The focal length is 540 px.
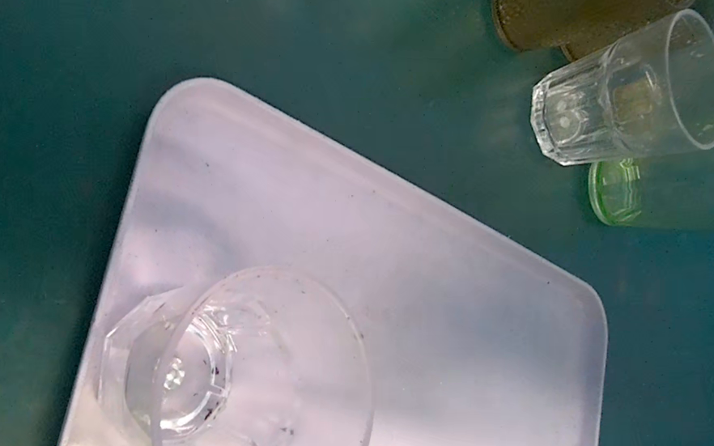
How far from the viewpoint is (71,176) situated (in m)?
0.21

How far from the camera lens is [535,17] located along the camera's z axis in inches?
15.93

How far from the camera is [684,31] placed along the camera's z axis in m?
0.43

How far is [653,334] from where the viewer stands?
54.0 centimetres

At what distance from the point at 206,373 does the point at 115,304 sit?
0.05 m

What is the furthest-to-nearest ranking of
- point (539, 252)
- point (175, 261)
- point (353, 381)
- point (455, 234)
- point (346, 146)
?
point (539, 252), point (455, 234), point (346, 146), point (175, 261), point (353, 381)

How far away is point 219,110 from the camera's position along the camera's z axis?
260mm

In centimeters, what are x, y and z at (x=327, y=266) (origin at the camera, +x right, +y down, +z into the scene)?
(-1.9, 2.3, 29.7)

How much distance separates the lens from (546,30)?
409 millimetres

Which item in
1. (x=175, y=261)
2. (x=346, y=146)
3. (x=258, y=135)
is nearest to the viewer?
(x=175, y=261)

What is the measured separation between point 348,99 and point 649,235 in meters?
0.35

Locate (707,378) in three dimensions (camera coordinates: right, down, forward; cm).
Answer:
(31.7, 13.8, 60.1)

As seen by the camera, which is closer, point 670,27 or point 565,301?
point 670,27

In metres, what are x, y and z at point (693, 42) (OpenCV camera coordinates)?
(0.215, -0.112, 0.432)

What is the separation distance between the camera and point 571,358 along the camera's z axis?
1.467 ft

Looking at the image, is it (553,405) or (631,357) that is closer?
(553,405)

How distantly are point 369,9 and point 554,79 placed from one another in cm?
16.4

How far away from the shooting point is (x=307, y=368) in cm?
21.3

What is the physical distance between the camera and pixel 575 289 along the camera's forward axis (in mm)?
454

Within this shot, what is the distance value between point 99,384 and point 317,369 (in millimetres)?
91

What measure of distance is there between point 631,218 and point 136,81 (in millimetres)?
397

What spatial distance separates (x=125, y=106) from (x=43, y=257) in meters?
0.07
